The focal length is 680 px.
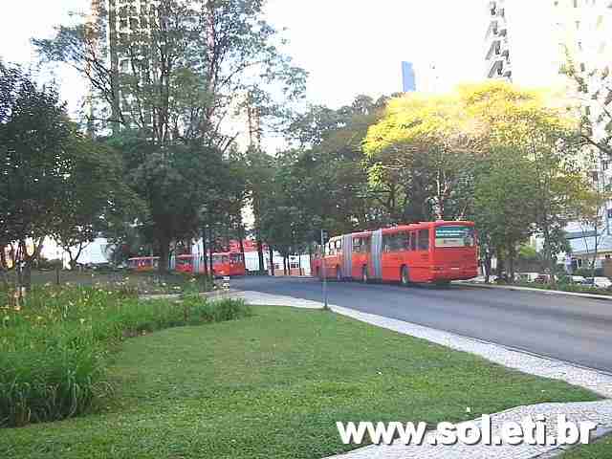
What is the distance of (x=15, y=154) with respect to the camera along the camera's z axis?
16562 millimetres

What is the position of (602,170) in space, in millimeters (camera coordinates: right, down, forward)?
(11920, -2361, 27328)

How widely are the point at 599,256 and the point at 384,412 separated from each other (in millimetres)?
47582

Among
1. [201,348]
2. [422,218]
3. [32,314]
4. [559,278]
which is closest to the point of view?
[201,348]

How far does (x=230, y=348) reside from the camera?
35.7 ft

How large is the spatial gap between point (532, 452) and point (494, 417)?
3.38ft

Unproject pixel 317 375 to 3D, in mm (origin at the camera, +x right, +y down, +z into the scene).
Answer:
(151, 1846, 8617)

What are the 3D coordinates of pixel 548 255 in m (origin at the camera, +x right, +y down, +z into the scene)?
(9.66, 1.05, 27.14)

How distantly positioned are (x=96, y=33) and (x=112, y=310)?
21123 millimetres

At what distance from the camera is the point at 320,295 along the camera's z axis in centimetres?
2533

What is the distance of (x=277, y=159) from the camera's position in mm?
43750

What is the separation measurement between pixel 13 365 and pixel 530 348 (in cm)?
849

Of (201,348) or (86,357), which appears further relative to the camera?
(201,348)

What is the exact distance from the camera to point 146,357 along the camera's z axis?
33.1 ft

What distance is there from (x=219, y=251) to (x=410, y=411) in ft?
198

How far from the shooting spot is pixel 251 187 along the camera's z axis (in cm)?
3425

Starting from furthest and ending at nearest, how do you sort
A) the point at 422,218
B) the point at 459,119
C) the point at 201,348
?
the point at 422,218 > the point at 459,119 > the point at 201,348

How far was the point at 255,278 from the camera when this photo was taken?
50.0 meters

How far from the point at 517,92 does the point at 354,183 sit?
11.3 meters

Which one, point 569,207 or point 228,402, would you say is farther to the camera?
point 569,207

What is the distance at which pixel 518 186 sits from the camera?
2633 centimetres

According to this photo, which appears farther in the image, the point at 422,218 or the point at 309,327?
the point at 422,218

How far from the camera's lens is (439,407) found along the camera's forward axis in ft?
21.9
